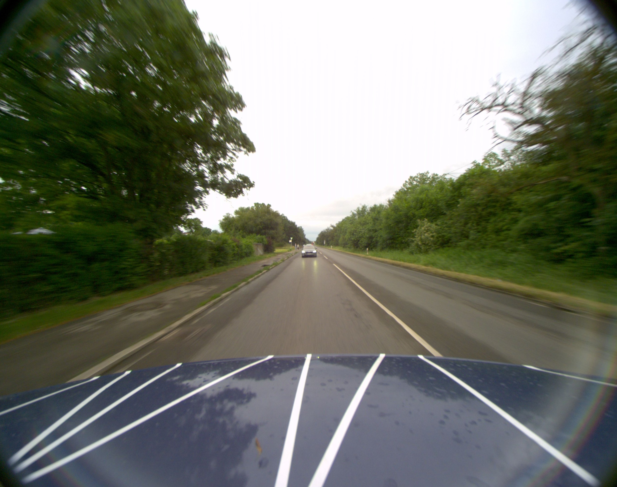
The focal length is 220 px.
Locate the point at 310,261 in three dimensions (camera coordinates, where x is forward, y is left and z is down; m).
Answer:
(20.58, -0.08, 1.48)

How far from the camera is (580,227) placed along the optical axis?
8448 millimetres

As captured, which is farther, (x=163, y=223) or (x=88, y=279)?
(x=163, y=223)

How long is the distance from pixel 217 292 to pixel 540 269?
13.2 metres

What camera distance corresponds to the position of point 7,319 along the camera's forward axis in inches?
183

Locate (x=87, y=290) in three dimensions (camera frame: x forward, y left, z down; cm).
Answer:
(631, 647, 130)

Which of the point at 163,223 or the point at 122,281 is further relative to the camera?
the point at 163,223

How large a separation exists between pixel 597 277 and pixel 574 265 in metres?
1.83

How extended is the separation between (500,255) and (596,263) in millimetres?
4603

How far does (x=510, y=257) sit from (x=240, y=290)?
44.8ft

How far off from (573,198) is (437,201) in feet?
49.1

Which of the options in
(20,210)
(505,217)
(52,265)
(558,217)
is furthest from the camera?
(505,217)

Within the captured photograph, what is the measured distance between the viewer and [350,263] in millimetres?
17760

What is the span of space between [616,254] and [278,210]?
35491 millimetres

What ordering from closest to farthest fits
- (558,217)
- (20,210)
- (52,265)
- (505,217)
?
1. (52,265)
2. (20,210)
3. (558,217)
4. (505,217)

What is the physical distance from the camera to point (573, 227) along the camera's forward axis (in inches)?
324

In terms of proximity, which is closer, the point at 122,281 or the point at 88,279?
the point at 88,279

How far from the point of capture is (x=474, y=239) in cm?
1426

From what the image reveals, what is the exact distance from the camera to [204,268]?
13.1m

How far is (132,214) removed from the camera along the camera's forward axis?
768 cm

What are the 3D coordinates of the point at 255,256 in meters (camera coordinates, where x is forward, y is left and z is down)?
(24.35, 6.08, 1.18)

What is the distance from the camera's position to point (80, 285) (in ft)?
19.7

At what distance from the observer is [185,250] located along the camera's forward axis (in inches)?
427
